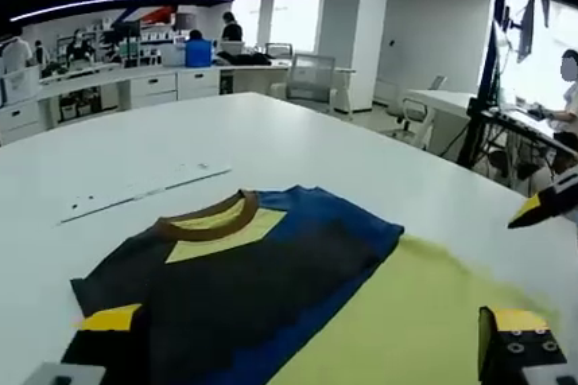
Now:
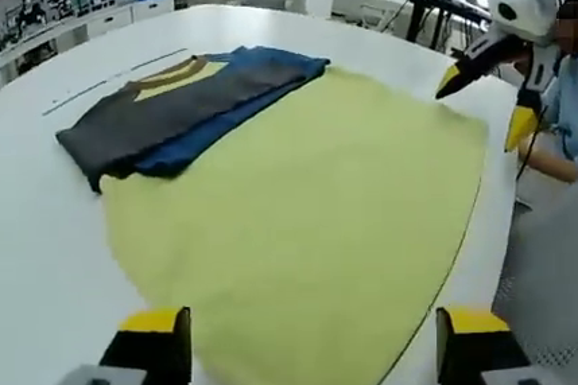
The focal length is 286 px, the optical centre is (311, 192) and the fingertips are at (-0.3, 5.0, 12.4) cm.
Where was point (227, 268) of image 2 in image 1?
out of view
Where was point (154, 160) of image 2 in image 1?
out of view
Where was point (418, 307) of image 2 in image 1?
out of view
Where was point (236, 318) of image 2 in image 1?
out of view
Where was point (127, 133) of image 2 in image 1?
[161, 330]
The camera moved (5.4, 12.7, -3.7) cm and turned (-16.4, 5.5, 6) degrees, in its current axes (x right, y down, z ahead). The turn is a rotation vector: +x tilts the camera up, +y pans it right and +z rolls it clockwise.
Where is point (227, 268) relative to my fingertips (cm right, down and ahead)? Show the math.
Same point in image 1: out of view, so can't triangulate
Depth ≈ 15.8 cm
Right of the camera ≈ -4.9 cm
Down from the camera ≈ 4.4 cm
Offset = (right, down, depth) - fingertips = (-4.9, 4.4, 15.8) - (-0.3, 5.0, 12.4) = (-4.6, -0.6, 3.4) cm
Between the fingers? no
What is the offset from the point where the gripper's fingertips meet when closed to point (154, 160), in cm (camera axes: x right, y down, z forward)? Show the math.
Same point in image 1: out of view, so can't triangulate
Depth ≈ 21.2 cm
Right of the camera ≈ -13.1 cm
Down from the camera ≈ -2.7 cm
Offset = (right, down, depth) - fingertips = (-13.1, -2.7, 21.2) - (-0.3, 5.0, 12.4) = (-12.8, -7.7, 8.8) cm
Between the fingers? no
